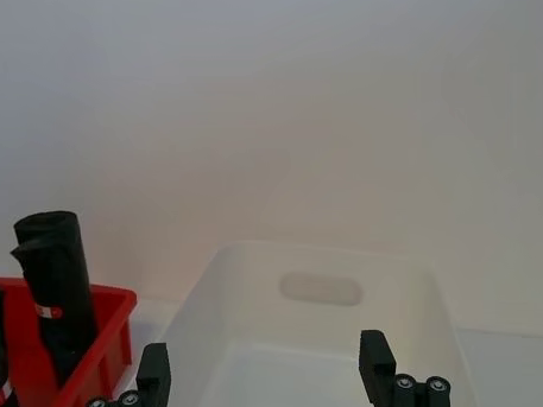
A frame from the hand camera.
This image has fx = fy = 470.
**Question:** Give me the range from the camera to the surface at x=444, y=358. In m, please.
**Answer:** Roughly 0.328 m from the viewpoint.

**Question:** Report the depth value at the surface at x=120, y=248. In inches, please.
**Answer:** 21.2 in, roughly.

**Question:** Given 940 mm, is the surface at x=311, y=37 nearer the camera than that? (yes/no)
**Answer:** yes

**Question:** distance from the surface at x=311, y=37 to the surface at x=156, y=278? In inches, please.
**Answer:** Somewhere around 12.5 in.

